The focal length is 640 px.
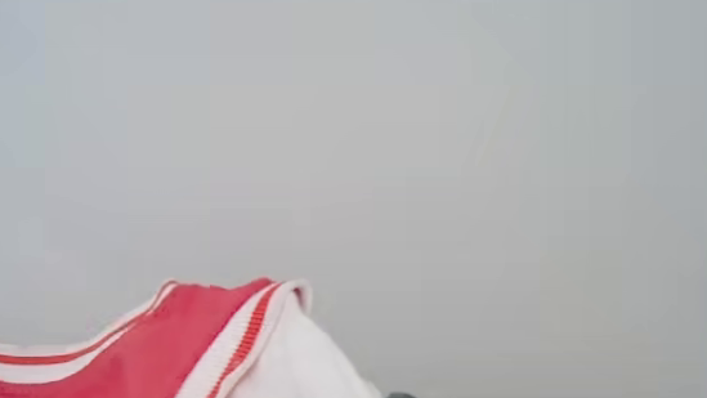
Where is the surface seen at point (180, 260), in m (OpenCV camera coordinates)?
(-0.138, 0.050, 0.515)

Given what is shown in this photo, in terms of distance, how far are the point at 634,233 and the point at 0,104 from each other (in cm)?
45.3

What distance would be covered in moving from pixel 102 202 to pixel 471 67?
0.290 meters

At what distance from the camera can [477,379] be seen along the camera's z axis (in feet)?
1.780

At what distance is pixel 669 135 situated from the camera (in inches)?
16.11

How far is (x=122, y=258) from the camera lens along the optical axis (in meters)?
0.522

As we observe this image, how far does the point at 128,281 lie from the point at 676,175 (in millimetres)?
425

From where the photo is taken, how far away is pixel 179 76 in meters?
0.434

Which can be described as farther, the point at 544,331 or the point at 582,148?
the point at 544,331

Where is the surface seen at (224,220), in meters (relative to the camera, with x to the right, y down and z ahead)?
(-0.097, 0.017, 0.488)

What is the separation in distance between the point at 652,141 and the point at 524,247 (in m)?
0.112

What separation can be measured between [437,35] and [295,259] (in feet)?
0.654

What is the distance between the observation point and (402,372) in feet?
1.802

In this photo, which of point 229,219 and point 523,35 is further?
point 229,219

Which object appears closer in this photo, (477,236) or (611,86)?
(611,86)

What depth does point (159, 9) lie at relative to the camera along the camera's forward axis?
411mm

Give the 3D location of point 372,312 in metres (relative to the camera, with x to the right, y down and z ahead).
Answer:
(0.016, 0.093, 0.518)

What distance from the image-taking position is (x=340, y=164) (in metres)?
0.451

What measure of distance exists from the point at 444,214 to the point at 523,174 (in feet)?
0.202

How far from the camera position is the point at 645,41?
0.382 meters

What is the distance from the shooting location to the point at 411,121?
428 mm
